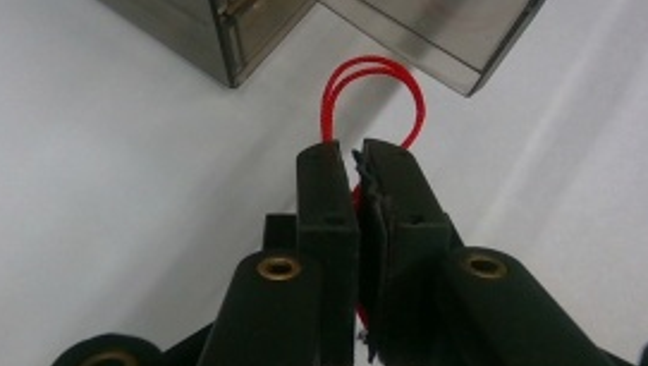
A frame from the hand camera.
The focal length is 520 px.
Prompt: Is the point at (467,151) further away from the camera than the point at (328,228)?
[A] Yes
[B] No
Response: [A] Yes

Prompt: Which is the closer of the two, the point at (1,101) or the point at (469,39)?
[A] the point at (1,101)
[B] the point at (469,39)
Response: [B] the point at (469,39)

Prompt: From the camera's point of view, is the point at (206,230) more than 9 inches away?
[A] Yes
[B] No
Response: [B] No

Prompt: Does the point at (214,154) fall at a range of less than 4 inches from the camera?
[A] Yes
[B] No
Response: [B] No

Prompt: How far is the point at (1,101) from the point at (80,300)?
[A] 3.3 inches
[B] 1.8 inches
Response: [A] 3.3 inches

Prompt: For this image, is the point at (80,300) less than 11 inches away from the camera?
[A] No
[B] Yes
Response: [B] Yes

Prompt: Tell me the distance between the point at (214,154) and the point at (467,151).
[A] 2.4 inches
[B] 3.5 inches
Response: [B] 3.5 inches

